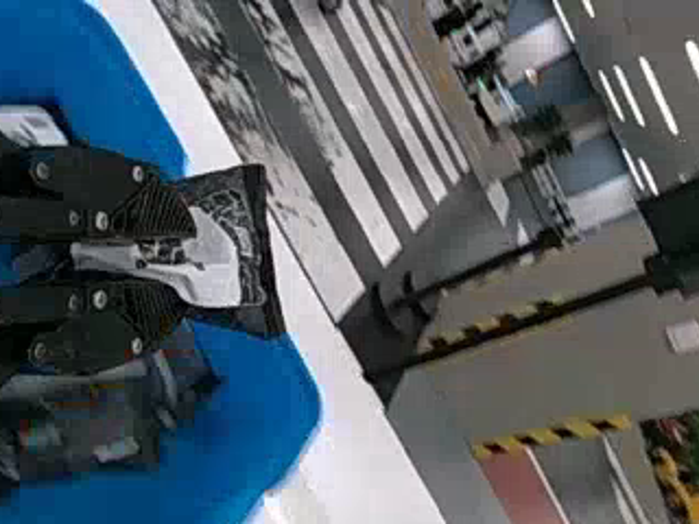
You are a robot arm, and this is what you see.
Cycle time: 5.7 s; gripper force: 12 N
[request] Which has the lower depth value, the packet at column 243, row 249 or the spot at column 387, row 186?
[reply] packet at column 243, row 249
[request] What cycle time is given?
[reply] 5.7 s
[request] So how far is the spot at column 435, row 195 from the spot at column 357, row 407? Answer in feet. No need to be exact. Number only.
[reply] 13
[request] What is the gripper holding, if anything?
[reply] It is holding a dark packet with a pale design on it.
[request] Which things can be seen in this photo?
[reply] There is a black gripper, dark packets, a blue surface with a white border, a striped floor, and yellow and black hazard tape.
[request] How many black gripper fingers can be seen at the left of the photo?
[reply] Two
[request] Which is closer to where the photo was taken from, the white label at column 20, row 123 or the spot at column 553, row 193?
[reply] white label at column 20, row 123
